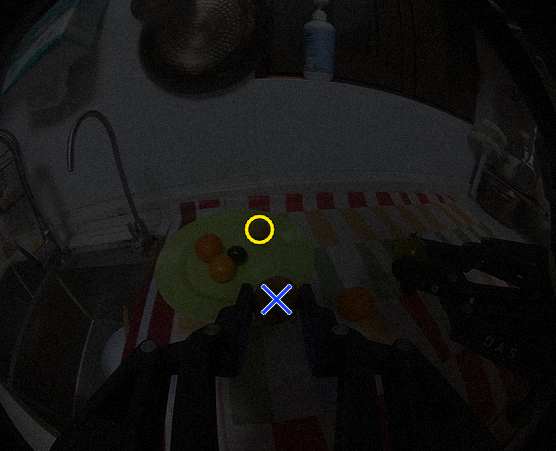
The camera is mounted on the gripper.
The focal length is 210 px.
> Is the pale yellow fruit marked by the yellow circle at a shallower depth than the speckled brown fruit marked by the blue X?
no
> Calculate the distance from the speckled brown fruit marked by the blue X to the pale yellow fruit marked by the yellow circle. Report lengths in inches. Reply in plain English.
The distance separating the speckled brown fruit marked by the blue X and the pale yellow fruit marked by the yellow circle is roughly 8.6 inches.
